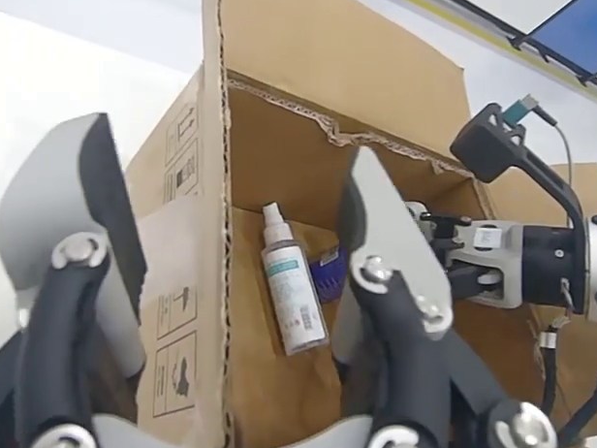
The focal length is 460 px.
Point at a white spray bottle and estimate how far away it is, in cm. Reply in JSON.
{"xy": [292, 281], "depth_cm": 40.9}
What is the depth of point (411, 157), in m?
0.406
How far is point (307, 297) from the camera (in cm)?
40.5
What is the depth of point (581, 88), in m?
4.434
